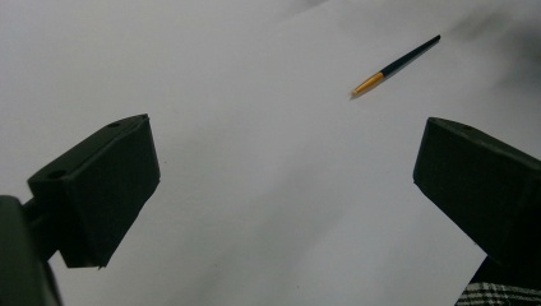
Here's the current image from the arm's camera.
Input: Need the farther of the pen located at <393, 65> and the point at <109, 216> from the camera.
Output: The pen located at <393, 65>
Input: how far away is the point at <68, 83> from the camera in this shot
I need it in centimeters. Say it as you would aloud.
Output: Twenty-two centimetres
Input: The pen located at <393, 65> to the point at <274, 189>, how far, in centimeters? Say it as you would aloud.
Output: Seventeen centimetres
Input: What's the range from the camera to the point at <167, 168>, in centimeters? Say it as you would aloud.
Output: Eighteen centimetres
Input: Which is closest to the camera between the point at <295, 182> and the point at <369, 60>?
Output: The point at <295, 182>
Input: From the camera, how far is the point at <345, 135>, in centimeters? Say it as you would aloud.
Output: Twenty-one centimetres
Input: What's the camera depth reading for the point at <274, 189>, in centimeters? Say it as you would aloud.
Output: Eighteen centimetres
